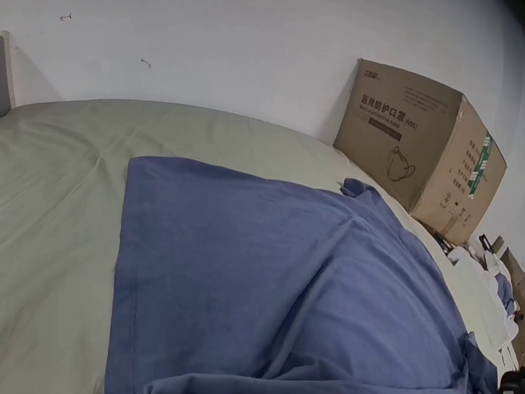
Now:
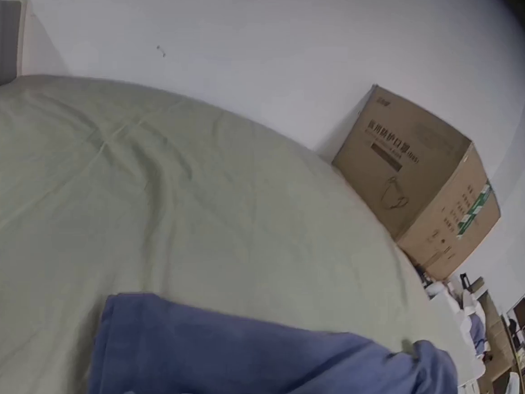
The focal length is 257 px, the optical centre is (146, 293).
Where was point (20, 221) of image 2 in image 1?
[23, 239]
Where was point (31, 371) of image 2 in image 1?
[38, 380]
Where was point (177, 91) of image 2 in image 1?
[168, 100]
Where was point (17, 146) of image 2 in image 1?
[17, 172]
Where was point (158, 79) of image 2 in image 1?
[148, 91]
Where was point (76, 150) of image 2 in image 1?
[73, 168]
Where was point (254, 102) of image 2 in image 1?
[246, 98]
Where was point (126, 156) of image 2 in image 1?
[122, 166]
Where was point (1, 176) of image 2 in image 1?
[2, 201]
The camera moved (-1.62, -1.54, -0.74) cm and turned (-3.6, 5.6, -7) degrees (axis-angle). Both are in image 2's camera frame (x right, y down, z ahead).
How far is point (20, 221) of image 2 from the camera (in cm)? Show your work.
Match in image 1: (23, 239)
Lens distortion: too large to triangulate
Estimated depth ≈ 24.4 cm
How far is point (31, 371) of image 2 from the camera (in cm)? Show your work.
Match in image 1: (38, 380)
Lens distortion: too large to triangulate
Estimated depth ≈ 16.4 cm
